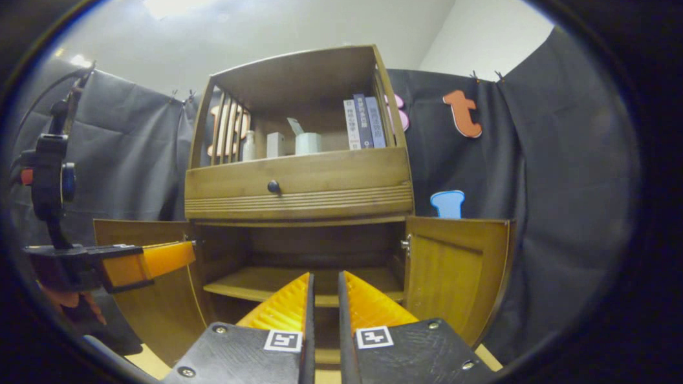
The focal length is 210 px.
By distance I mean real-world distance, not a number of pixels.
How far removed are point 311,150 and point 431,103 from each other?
68.3 cm

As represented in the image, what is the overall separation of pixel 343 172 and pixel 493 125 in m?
0.908

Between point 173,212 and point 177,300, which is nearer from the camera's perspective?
point 177,300

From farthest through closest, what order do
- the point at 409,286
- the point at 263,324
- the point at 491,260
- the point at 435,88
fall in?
the point at 435,88 > the point at 409,286 > the point at 491,260 > the point at 263,324

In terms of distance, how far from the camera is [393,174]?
0.405 meters

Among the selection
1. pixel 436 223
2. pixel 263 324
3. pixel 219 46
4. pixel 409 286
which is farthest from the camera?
pixel 219 46

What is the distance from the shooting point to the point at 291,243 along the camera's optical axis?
0.783 m

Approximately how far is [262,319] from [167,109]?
1241 mm

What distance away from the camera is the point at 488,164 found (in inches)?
30.36

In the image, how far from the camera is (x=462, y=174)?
30.91 inches

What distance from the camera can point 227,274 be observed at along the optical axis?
583mm

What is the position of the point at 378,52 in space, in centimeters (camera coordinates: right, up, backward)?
(13.1, 50.2, -51.9)

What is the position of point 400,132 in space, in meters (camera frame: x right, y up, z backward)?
(0.135, 0.149, -0.439)

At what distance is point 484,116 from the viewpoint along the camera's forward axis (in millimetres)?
803

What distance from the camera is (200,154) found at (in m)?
0.500

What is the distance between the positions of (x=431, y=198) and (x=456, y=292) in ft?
2.025

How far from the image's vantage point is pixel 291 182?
1.362ft

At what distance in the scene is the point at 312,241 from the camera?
0.778m

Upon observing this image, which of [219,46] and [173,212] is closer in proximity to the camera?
[173,212]

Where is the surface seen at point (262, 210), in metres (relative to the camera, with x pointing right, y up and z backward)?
(-0.163, -0.044, -0.411)

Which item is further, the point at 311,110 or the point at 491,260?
the point at 311,110

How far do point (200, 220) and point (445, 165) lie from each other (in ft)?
2.936

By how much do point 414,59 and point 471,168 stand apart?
7.894ft
